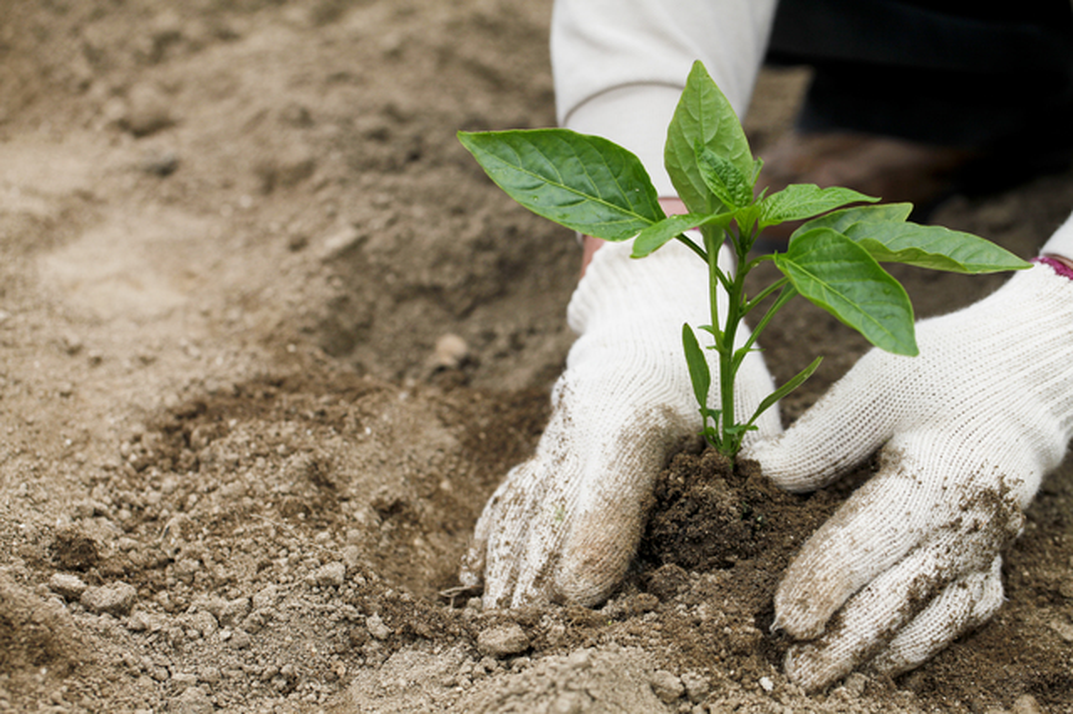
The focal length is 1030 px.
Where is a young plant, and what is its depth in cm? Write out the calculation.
Pixel: (735, 218)
Opposite edges: (463, 133), (1016, 269)
Size in pixels = √((1016 - 463)² + (269 - 133)²) = 569 px
Physical size ≈ 21.9 cm
Distance = focal length · physical size / size in pixels = 1030 · 21.9 / 569 = 39.6 cm
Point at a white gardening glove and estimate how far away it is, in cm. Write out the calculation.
Pixel: (606, 433)
Opposite edges: (518, 604), (689, 255)
Size in pixels = √((689 - 518)² + (604 - 255)²) = 389 px
Physical size ≈ 18.2 cm
Distance = focal length · physical size / size in pixels = 1030 · 18.2 / 389 = 48.2 cm
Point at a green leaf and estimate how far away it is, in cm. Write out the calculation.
Pixel: (570, 180)
Opposite edges: (458, 136), (664, 217)
Size in pixels = √((664 - 458)² + (217 - 136)²) = 221 px
Physical size ≈ 8.6 cm
Distance = focal length · physical size / size in pixels = 1030 · 8.6 / 221 = 40.1 cm
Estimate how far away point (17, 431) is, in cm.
51.5
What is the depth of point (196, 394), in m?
0.58
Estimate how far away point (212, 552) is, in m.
0.48
